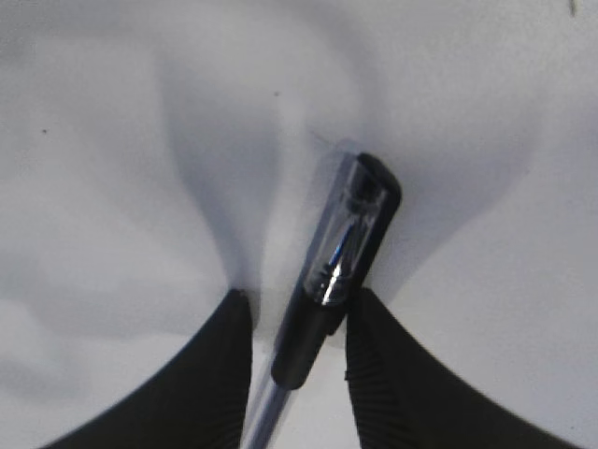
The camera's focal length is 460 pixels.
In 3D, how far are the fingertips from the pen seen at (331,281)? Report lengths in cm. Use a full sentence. The pen seen at (331,281) sits 1.7 cm from the gripper's fingertips.
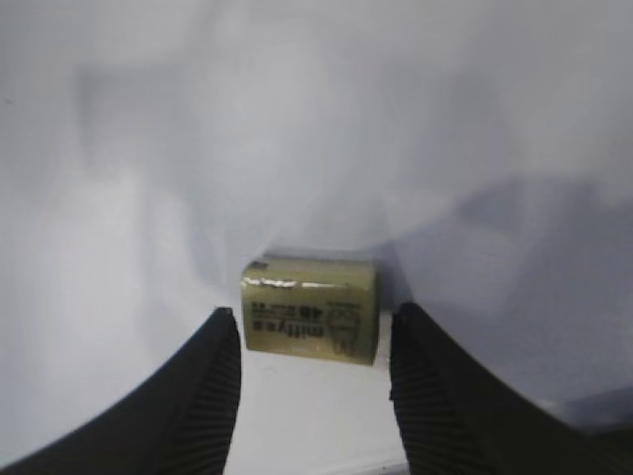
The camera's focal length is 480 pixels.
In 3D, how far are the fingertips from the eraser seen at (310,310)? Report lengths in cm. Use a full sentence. The eraser seen at (310,310) sits 1.6 cm from the gripper's fingertips.
